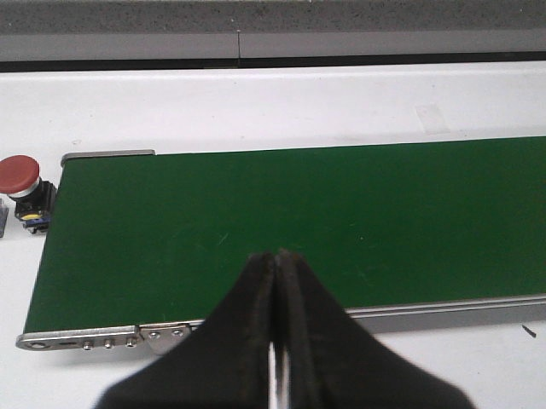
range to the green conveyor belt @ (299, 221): 33.5cm
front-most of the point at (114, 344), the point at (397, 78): The point at (114, 344)
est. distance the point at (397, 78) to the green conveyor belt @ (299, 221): 29.3cm
